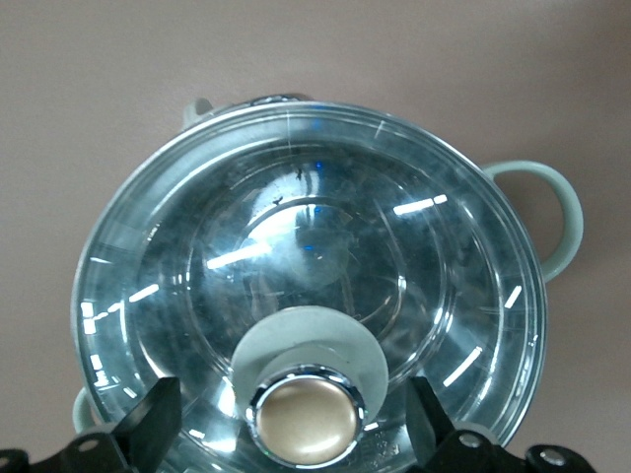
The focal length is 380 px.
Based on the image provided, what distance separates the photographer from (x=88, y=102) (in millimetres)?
300

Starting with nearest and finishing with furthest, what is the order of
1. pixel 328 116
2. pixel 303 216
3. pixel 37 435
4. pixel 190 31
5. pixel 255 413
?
pixel 255 413
pixel 328 116
pixel 303 216
pixel 190 31
pixel 37 435

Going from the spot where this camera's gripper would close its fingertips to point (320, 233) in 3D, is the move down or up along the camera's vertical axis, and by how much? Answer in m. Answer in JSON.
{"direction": "up", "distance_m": 0.066}

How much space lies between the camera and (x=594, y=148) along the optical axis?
303 mm

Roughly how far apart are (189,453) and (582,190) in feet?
1.112

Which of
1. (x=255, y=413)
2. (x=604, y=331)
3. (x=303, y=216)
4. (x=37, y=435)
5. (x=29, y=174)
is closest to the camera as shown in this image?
(x=255, y=413)

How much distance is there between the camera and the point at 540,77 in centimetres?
29.2

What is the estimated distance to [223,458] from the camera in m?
0.186

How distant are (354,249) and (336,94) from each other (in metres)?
0.160

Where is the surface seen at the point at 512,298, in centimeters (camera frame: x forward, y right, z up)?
(18.3, 9.3, -2.8)

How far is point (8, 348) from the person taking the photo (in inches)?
13.78

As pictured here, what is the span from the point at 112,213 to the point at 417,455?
16.1 centimetres

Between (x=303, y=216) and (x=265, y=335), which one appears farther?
(x=303, y=216)

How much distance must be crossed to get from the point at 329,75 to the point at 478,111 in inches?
4.72

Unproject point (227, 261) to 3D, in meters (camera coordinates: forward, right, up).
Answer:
(0.191, -0.046, -0.010)

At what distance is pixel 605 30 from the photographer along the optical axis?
0.284m

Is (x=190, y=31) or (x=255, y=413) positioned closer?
(x=255, y=413)

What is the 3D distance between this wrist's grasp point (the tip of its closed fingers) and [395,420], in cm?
5.8

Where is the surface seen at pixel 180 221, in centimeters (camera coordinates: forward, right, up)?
(18.5, -6.7, 0.9)

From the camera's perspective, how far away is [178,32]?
288mm

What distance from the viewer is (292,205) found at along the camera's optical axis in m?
0.185

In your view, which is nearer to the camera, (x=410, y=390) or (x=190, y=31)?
(x=410, y=390)

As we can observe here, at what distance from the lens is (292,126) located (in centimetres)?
16.7

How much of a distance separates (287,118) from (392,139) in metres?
0.047

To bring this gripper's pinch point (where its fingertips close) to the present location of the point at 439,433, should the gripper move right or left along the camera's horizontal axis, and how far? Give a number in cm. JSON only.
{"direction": "right", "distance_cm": 4.6}

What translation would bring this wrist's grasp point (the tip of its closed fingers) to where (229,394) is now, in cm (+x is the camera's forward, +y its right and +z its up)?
(3.0, -3.5, -1.6)

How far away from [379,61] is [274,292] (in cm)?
20.3
